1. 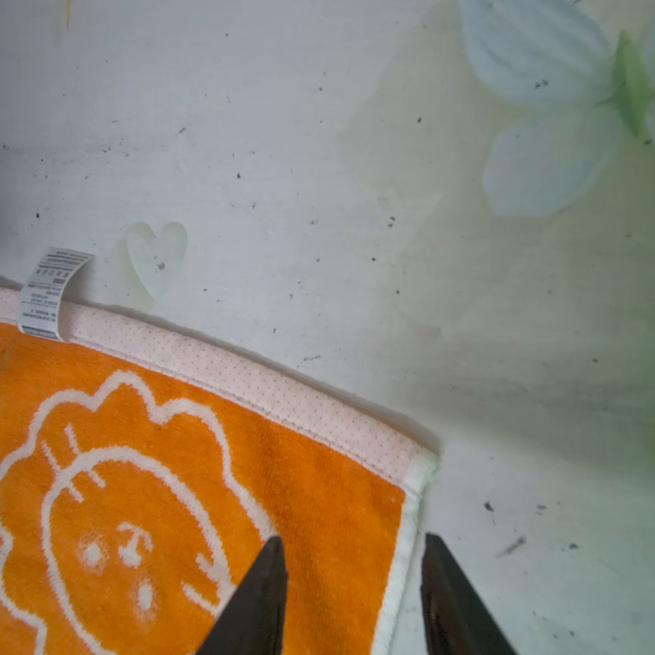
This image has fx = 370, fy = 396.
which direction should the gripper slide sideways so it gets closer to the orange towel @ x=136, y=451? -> left
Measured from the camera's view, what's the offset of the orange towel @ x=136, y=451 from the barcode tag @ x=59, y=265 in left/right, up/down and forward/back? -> right 0.045 m, down 0.082 m, back 0.012 m
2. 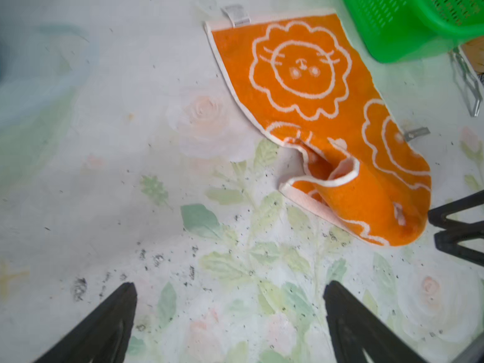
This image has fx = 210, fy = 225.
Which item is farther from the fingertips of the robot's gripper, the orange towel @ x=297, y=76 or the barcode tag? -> the barcode tag
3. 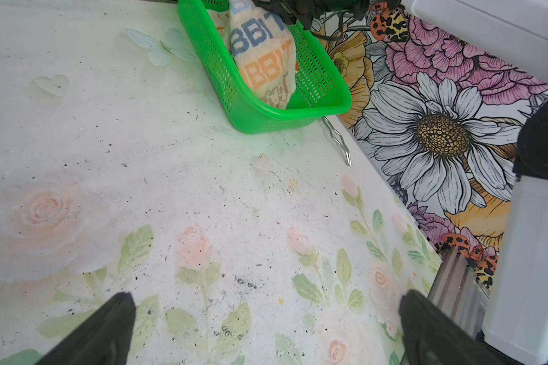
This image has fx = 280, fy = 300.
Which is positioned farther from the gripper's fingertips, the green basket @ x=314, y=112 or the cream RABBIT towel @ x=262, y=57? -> the cream RABBIT towel
